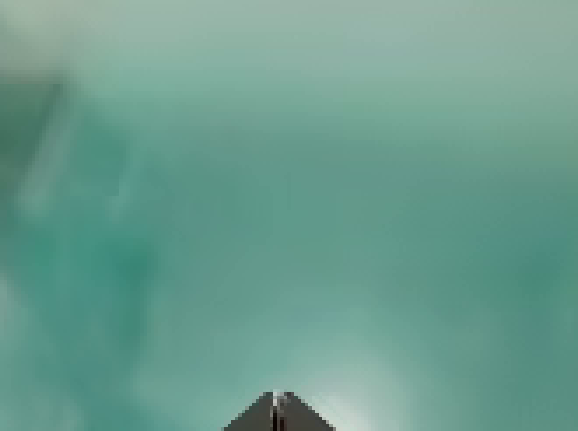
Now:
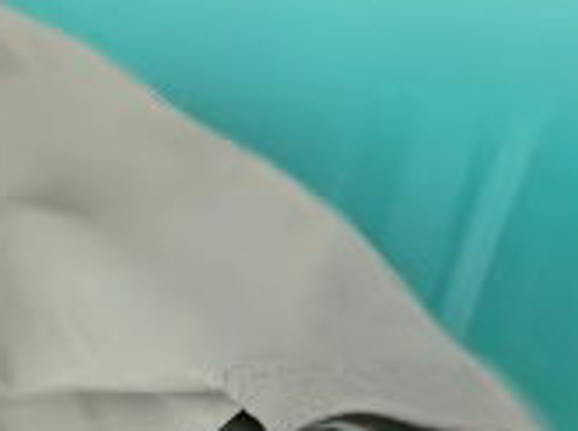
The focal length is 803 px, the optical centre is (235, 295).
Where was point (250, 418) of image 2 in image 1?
on the gripper
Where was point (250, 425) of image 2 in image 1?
on the gripper
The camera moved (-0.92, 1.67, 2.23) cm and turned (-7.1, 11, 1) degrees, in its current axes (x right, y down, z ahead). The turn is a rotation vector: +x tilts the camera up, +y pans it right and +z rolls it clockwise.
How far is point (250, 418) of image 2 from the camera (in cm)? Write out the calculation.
In image 1: it moves with the camera, so can't triangulate
Depth ≈ 15.0 cm
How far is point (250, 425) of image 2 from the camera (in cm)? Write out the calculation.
In image 1: it moves with the camera, so can't triangulate
Depth ≈ 14.7 cm
